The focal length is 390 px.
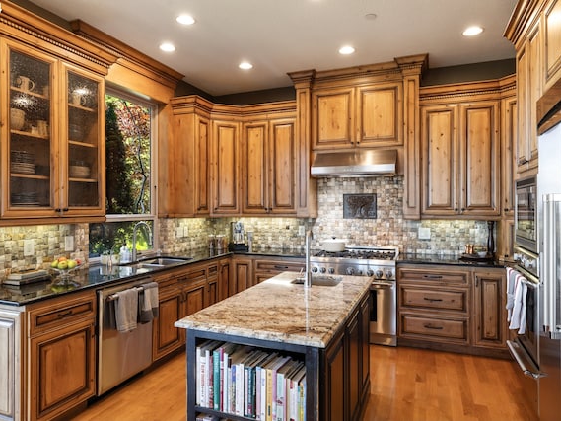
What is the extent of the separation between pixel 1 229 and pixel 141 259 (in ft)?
4.82

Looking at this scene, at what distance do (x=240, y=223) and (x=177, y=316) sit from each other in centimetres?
181

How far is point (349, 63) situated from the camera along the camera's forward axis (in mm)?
4377

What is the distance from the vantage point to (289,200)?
487 cm

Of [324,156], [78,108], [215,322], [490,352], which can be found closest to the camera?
[215,322]

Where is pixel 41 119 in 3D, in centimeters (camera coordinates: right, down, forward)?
(-173, -66, 280)

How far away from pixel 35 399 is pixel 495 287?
394 centimetres

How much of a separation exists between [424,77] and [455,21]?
4.01ft

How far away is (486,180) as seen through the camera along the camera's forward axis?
4.13 m

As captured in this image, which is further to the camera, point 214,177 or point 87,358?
point 214,177

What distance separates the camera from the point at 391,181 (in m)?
4.76

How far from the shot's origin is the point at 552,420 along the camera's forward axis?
212cm

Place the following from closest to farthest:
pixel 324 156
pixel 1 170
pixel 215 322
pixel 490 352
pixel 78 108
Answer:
1. pixel 215 322
2. pixel 1 170
3. pixel 78 108
4. pixel 490 352
5. pixel 324 156

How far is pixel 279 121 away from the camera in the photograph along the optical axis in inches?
194

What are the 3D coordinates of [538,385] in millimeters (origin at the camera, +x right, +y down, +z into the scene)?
(1541, 1048, 2372)

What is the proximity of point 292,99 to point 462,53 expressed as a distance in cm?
204

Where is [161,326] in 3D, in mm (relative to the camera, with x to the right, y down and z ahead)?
(-1107, 1078, 3606)

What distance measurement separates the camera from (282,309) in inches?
83.8

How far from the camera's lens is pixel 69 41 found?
9.65ft

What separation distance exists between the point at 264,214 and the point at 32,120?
2813 mm

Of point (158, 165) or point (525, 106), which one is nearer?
point (525, 106)

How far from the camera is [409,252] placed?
4.67 meters

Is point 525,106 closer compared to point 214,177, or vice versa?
point 525,106
